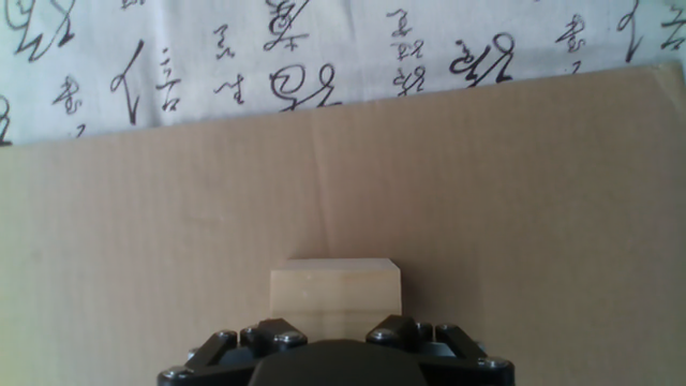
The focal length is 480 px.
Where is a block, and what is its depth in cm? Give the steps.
Position in the image: (334, 294)
Edge pixels: (270, 301), (400, 298)
Span in the image = √((400 - 270)² + (301 - 298)²) = 130 px
Physical span ≈ 5.1 cm
Distance from the camera = focal length × physical span / span in the image = 480 × 5.1 / 130 = 18.8 cm
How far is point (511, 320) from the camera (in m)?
0.281
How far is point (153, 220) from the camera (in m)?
0.281
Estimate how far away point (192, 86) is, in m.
0.291
